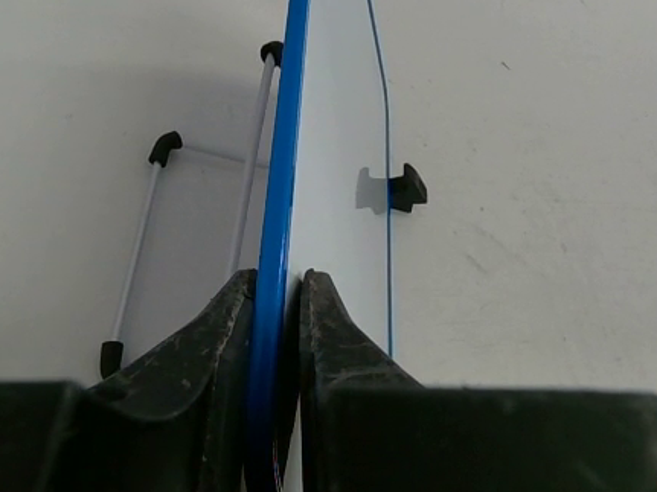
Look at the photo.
Query: I want to know how far the thin blue strip located at column 261, row 472 is from the camera.
Result: Approximately 10.7 centimeters
